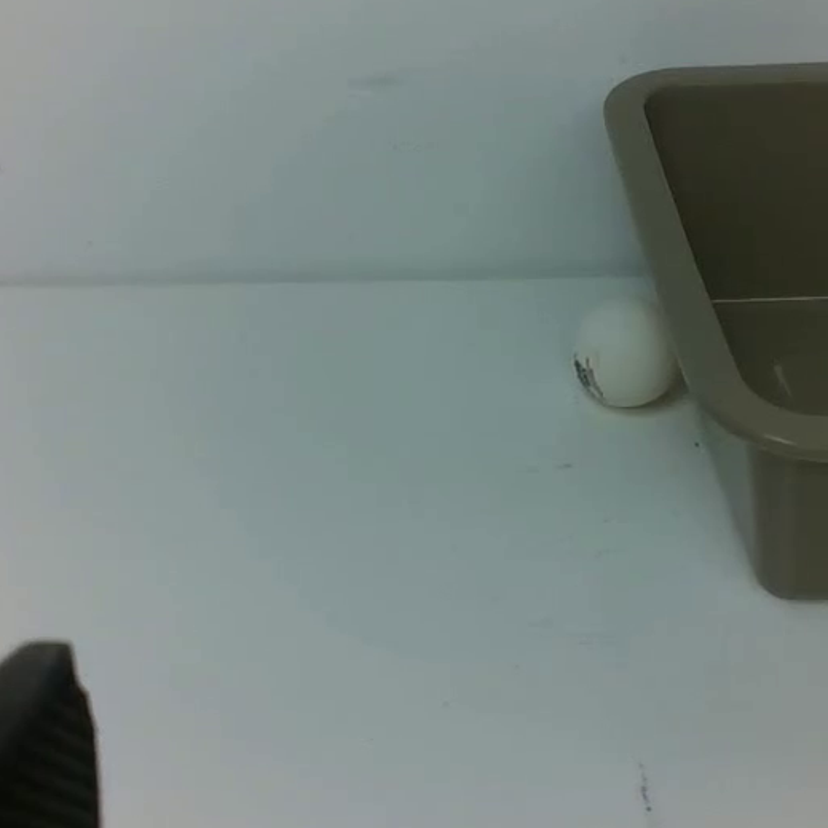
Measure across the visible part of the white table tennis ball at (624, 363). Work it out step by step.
Real size ≈ 4.0 cm
Opposite edges: (606, 301), (637, 405)
Size in pixels = √((637 - 606)² + (405 - 301)²) = 109 px
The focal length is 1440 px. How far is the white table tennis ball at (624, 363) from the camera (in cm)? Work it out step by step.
Distance = focal length × real size / size in pixels = 1440 × 4.0 / 109 = 52.8 cm
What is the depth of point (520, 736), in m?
0.413
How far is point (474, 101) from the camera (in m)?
0.559
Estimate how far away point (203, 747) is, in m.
0.408
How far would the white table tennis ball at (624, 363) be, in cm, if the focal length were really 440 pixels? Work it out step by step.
Distance = focal length × real size / size in pixels = 440 × 4.0 / 109 = 16.1 cm
